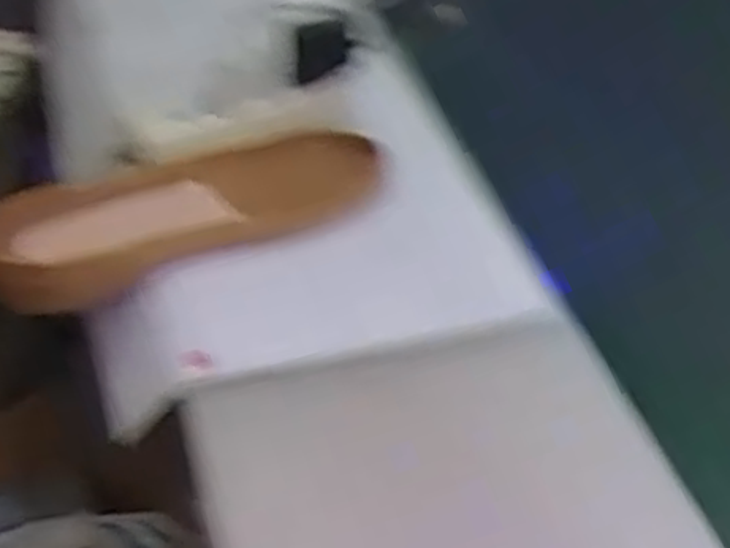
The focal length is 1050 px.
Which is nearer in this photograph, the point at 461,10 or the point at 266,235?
the point at 266,235

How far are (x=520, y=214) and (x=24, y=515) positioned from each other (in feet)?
2.231

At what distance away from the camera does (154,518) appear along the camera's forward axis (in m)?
1.186

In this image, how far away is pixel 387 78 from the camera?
83.6 centimetres

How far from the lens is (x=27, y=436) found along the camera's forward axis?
3.753 ft

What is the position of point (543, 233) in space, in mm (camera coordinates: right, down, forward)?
(235, -53, 1363)

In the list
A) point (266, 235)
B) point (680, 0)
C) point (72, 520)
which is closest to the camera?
point (266, 235)

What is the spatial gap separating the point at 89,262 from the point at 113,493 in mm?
620

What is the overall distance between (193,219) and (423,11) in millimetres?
660

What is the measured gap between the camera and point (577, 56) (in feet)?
4.103

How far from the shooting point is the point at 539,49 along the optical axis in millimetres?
1248

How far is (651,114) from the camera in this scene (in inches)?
49.62

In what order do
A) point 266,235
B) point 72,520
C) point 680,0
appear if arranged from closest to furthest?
point 266,235 → point 72,520 → point 680,0

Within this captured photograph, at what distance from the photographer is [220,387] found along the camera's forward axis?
583 millimetres

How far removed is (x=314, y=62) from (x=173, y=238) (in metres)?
0.190

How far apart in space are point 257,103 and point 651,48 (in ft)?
2.082

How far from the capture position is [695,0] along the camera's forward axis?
1210 mm

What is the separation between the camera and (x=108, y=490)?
3.829 feet

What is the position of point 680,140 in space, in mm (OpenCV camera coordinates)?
(387, -164, 1267)

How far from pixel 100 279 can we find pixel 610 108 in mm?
847

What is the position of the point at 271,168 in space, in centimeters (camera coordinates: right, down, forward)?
(-6.6, -7.5, 74.6)

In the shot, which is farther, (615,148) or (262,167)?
(615,148)

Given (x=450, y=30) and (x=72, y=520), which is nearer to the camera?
(x=72, y=520)
